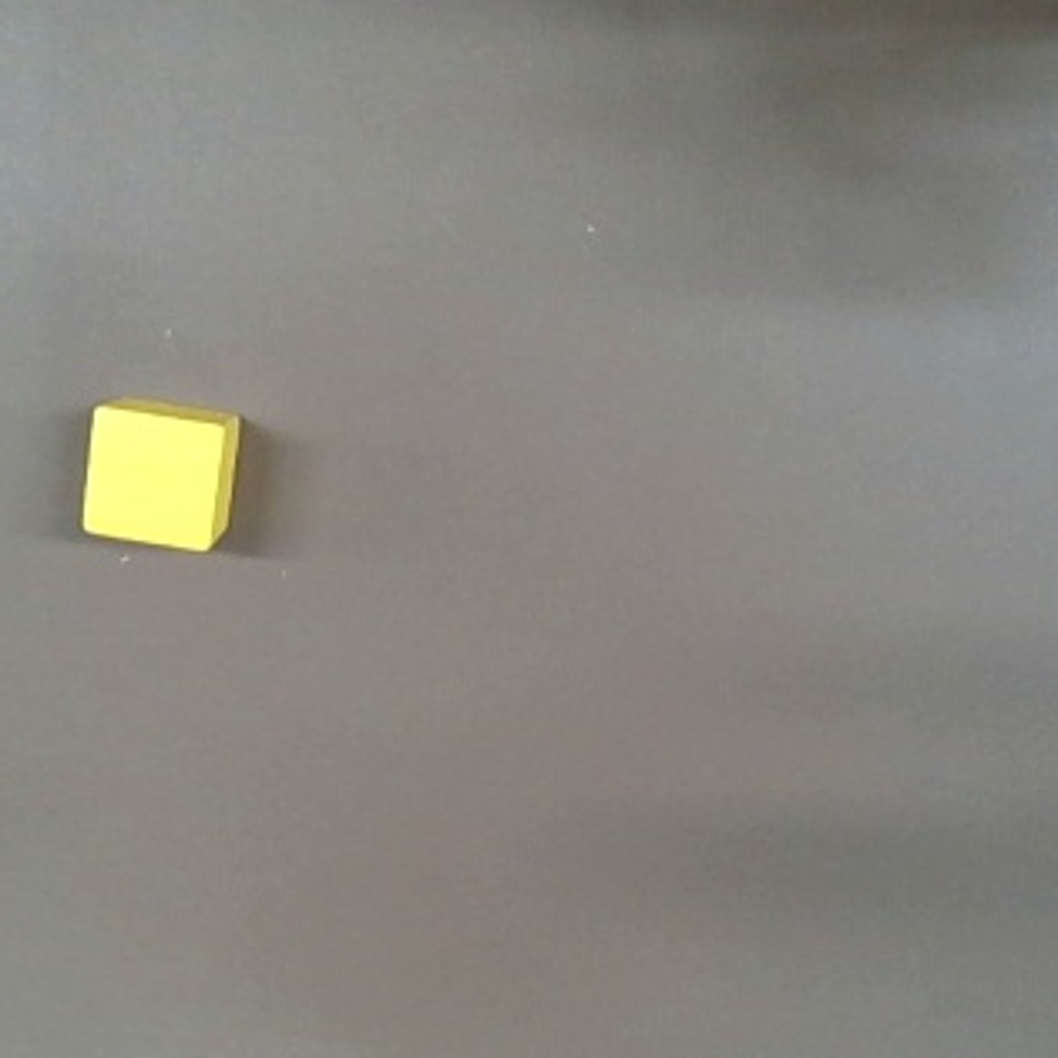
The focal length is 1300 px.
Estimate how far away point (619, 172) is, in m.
0.508
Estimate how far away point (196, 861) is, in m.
0.581
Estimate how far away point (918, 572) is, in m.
0.545
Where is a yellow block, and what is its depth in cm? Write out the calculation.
Location: (159, 458)
Endpoints: (90, 465), (230, 483)
Apparent size = sqrt((230 - 90)^2 + (483 - 465)^2) = 141 px
Physical size ≈ 5.3 cm
Depth = focal length * physical size / apparent size = 1300 * 5.3 / 141 = 48.9 cm
